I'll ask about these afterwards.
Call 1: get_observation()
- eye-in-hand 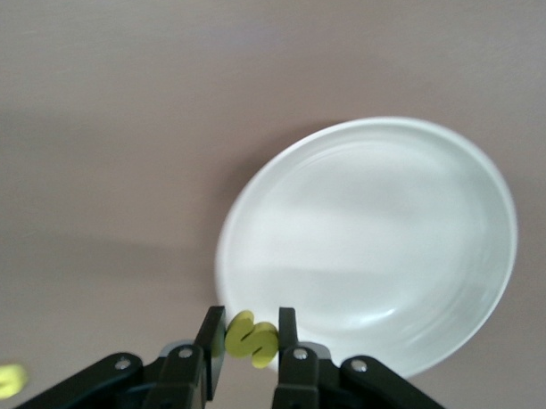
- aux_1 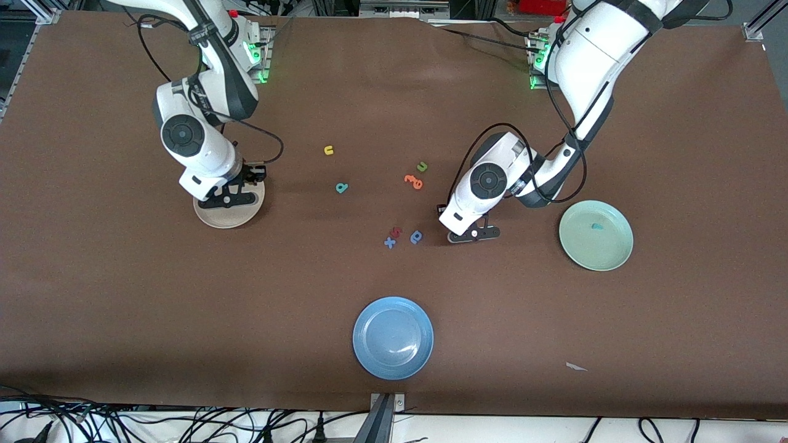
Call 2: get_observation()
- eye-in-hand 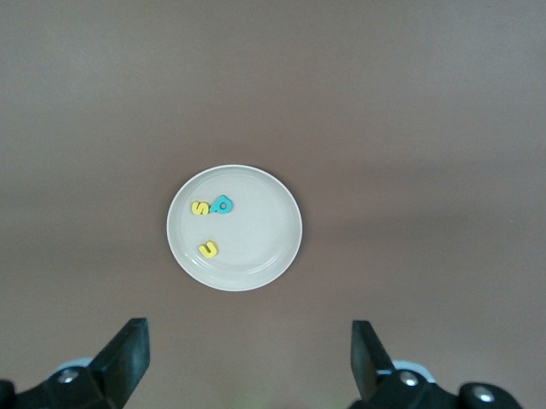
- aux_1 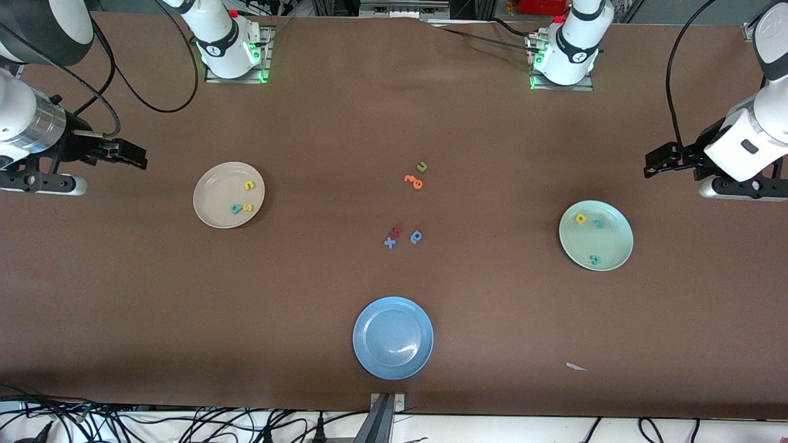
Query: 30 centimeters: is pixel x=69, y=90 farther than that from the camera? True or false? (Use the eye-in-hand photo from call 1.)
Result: False.
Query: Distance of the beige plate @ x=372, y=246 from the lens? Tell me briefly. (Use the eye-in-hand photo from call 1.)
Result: Roughly 24.7 centimeters.
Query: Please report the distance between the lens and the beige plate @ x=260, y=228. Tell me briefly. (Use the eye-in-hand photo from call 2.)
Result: Roughly 52.9 centimeters from the viewpoint.
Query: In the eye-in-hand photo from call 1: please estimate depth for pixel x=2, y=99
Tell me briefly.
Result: Around 21.3 centimeters.
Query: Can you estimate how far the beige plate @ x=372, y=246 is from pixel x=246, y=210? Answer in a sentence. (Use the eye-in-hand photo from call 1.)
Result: My estimate is 9.6 centimeters.
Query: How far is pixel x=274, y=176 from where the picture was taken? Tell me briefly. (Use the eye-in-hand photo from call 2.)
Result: Approximately 51.0 centimeters.
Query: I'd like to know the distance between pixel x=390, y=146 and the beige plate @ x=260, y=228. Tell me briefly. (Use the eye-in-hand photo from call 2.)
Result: Roughly 22.7 centimeters.
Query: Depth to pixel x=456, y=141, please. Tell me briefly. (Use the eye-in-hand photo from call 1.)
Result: About 20.8 centimeters.
